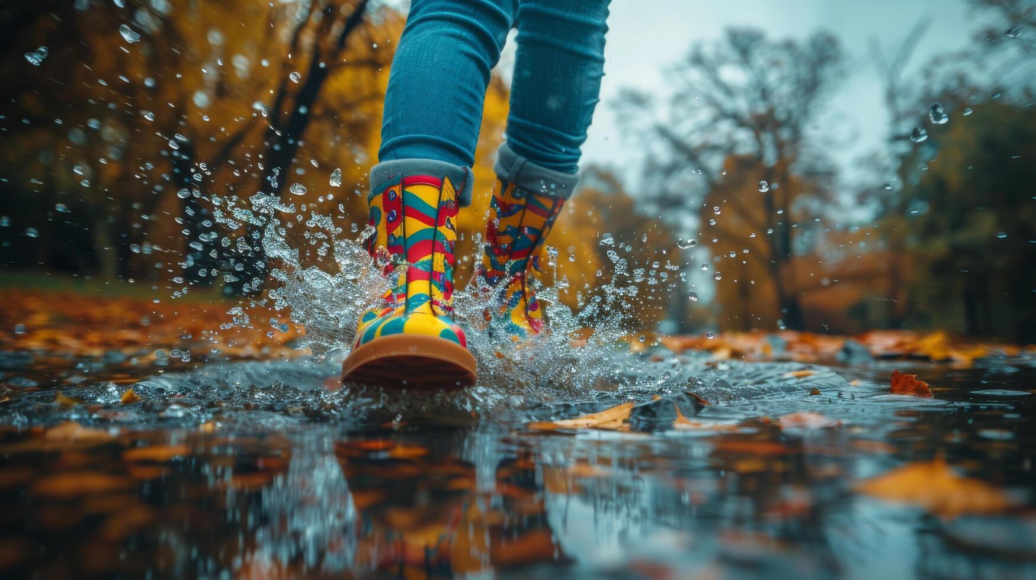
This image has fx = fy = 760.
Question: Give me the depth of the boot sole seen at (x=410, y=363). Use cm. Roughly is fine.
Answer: around 61 centimeters

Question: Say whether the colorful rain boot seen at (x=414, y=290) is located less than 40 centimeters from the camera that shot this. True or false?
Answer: false

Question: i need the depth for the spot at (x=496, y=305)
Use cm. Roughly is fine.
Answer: around 94 centimeters

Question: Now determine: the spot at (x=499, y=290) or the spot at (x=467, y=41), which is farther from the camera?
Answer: the spot at (x=499, y=290)

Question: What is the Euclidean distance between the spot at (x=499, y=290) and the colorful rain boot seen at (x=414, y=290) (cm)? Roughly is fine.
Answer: around 26 centimeters

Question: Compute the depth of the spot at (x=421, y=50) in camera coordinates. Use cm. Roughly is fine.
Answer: around 71 centimeters

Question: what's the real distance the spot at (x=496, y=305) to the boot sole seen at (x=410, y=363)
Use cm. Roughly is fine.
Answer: around 34 centimeters

